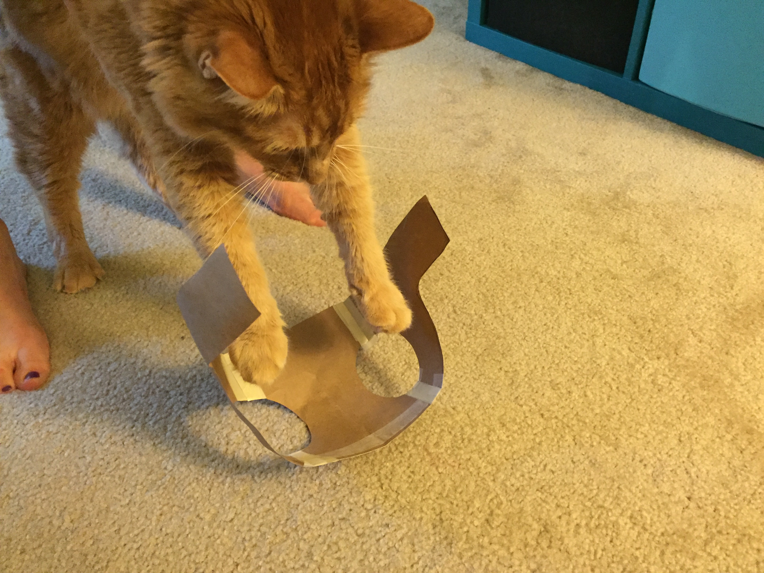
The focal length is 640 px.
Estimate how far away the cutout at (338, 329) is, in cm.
51.3
